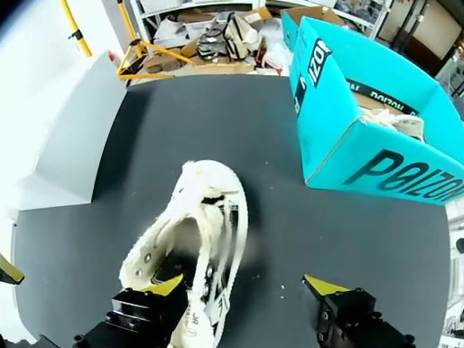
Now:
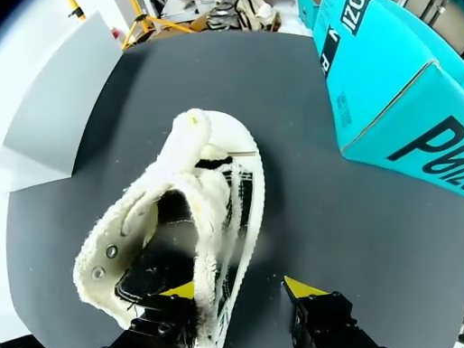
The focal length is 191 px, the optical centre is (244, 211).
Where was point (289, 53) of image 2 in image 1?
[268, 97]
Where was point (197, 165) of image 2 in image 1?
[202, 202]
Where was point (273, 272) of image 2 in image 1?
[256, 274]
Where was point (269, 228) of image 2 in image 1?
[251, 244]
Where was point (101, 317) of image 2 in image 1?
hidden
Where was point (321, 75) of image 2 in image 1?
[294, 115]
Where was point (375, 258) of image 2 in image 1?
[337, 261]
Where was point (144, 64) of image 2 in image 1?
[148, 106]
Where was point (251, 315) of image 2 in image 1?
[242, 307]
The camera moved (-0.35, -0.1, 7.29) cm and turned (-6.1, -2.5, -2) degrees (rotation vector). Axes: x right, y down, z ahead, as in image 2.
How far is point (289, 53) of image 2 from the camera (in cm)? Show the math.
In image 1: (268, 97)
Lens distortion: too large to triangulate
Depth by eye ≈ 21.9 cm
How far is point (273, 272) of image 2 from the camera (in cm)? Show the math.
In image 1: (256, 274)
Lens distortion: small
Corrected for the turn = (256, 274) rotated by (6.1, 2.5, 2) degrees = (262, 253)
Parallax in y = 253 − 272 = -19 px
Pixels from centre = 253 − 211 = 42 px
Depth = (focal length × move down − pixels from centre × move ahead) ÷ parallax = (191 × (-0.1) − 42 × 7.29) ÷ (-19) = (-19.1 − 306.18) ÷ (-19) = -325.28 ÷ (-19) = 17.1 cm
